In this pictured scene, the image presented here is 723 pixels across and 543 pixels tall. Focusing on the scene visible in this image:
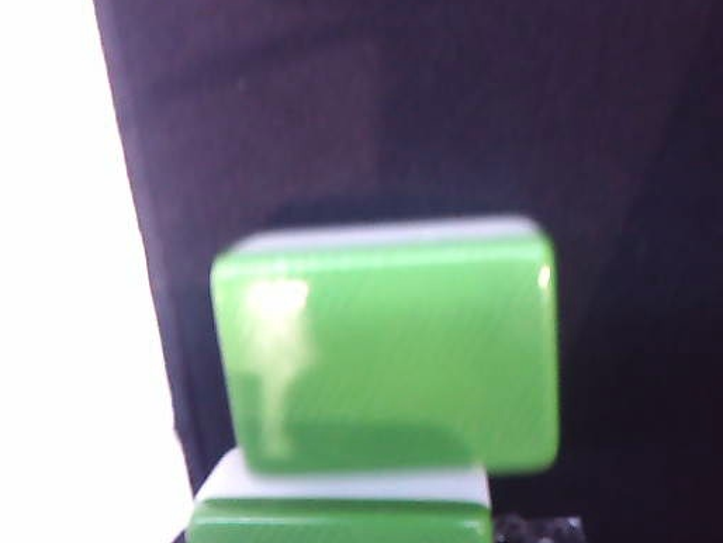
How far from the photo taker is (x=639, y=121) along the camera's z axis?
3.64 inches

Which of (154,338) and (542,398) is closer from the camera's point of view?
(542,398)

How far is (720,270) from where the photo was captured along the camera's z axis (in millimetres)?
96

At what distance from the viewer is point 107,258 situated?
0.358ft

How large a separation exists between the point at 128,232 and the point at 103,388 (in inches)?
1.13

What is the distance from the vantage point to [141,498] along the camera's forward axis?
0.120 meters

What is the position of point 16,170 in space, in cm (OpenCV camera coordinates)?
(-5.5, -1.6, 10.7)

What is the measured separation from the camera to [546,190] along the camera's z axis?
9.6 centimetres

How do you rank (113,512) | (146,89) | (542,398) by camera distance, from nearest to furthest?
(542,398) → (146,89) → (113,512)

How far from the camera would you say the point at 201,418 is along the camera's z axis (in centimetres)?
11.3

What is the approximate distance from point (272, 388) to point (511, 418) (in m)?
0.031

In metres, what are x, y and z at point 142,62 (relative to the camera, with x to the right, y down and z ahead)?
(-0.032, -0.031, 0.099)

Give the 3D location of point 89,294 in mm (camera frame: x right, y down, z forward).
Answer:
(-45, 4, 111)

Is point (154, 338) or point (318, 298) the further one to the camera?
point (154, 338)

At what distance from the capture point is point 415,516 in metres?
0.079

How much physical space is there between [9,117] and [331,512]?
79 millimetres

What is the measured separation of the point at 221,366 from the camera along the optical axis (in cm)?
11.0

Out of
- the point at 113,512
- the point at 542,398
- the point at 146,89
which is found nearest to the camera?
the point at 542,398

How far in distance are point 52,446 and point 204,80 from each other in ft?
0.233

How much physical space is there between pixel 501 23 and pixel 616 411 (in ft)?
0.210

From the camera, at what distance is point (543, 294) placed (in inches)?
3.06

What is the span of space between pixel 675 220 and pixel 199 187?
2.91 inches
